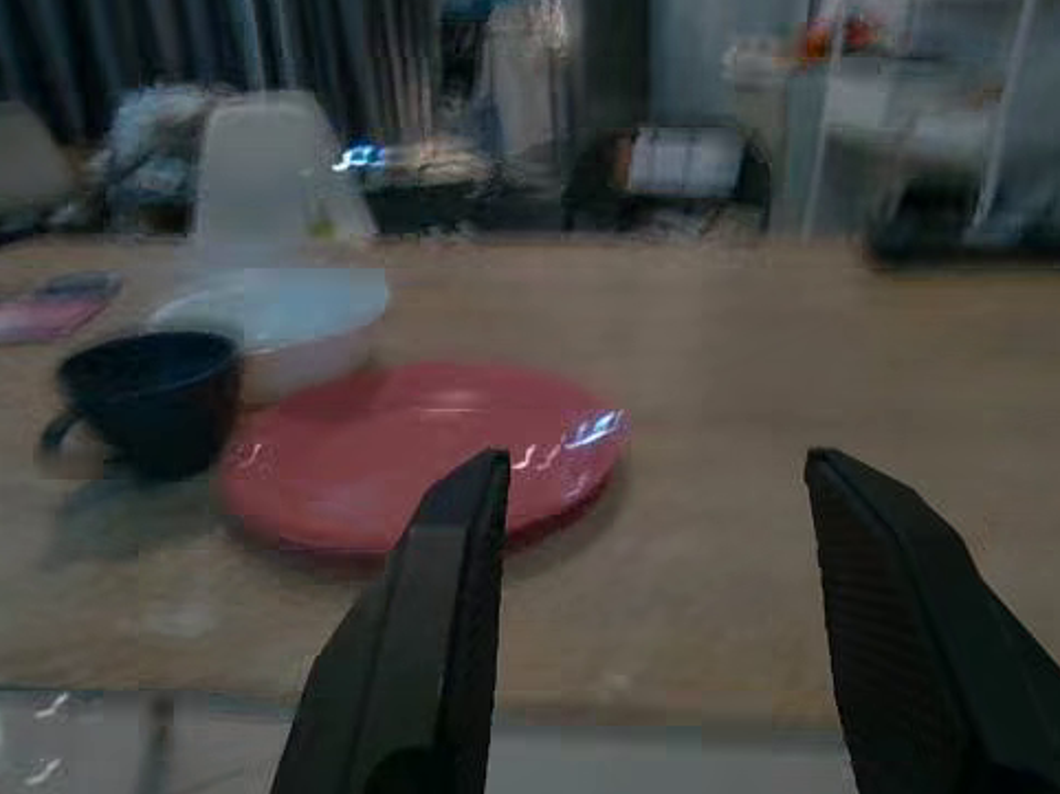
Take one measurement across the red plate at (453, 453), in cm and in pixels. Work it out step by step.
Actual size ≈ 20.1 cm
Edge pixels: (222, 481), (628, 432)
Apparent size = √((628 − 222)² + (481 − 432)²) = 409 px
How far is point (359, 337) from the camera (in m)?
0.539
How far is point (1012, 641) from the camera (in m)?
0.072
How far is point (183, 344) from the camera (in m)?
0.484
